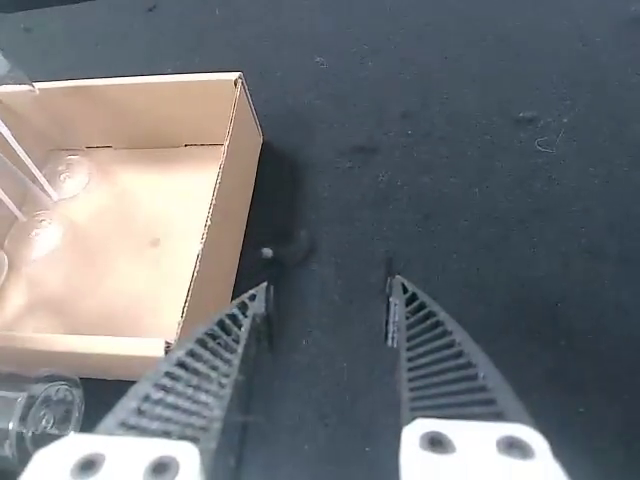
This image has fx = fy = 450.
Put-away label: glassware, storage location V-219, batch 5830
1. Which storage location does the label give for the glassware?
Location V-219
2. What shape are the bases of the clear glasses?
The bases of the clear glasses are round.
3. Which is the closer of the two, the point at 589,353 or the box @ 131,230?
the point at 589,353
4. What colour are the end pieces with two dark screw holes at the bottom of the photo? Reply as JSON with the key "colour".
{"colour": "white"}
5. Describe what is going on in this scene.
An open cardboard container holding some clear stemmed glasses sits on the left of a dark surface, with another clear glass item lying just below it. Two ribbed gripper fingers reach in from the bottom, open and holding nothing. The right side of the surface is mostly bare apart from bits of lint.
